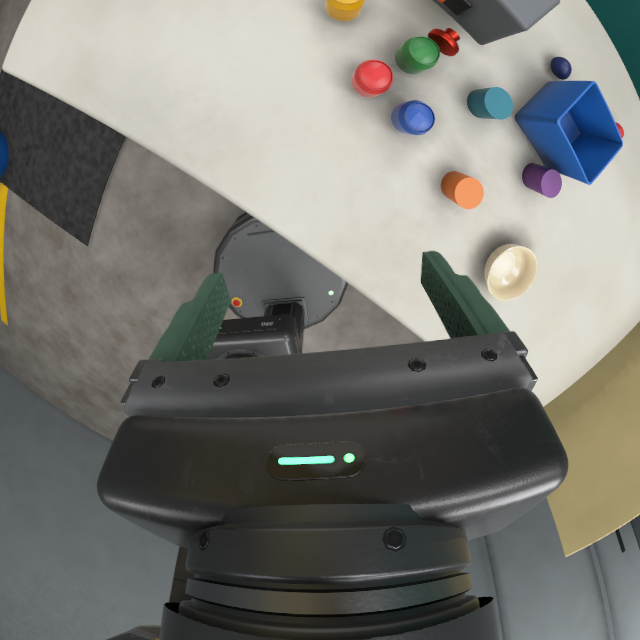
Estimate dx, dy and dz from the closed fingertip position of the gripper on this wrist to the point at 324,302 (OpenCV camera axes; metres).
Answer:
(0.017, -0.048, 1.067)

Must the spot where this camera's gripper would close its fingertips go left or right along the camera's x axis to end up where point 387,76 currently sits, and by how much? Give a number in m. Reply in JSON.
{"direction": "right", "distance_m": 0.085}

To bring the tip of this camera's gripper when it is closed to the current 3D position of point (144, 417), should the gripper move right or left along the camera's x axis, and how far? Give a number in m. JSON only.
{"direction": "left", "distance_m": 0.047}

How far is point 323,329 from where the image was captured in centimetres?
163.6

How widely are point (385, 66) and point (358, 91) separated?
0.203 feet

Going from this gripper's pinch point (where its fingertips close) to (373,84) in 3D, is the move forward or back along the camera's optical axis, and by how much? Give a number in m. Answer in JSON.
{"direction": "forward", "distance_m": 0.130}

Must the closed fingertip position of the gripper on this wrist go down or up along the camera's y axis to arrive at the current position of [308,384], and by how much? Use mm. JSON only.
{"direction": "down", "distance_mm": 40}

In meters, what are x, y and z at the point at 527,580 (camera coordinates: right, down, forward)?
(1.871, 2.349, 1.447)

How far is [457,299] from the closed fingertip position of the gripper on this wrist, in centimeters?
7.5

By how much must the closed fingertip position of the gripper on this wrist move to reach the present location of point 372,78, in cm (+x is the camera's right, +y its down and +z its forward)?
(6.5, -28.3, 12.4)

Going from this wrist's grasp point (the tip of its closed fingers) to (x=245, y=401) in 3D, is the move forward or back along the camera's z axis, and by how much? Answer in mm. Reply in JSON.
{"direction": "back", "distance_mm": 94}

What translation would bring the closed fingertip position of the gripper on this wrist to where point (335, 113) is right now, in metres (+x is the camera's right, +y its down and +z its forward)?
(0.022, -0.287, 0.211)

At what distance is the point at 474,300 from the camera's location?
0.110 meters

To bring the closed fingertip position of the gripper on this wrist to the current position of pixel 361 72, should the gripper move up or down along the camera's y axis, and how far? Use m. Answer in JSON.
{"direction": "up", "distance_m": 0.289}

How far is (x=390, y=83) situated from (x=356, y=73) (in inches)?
1.81

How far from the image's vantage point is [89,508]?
1.916 metres

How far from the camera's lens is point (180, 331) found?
0.116 metres

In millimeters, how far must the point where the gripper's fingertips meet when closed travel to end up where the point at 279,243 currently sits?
956

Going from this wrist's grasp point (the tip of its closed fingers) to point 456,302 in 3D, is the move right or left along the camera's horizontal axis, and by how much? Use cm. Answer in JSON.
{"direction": "right", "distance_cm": 5.4}

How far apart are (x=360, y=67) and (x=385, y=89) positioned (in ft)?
0.146
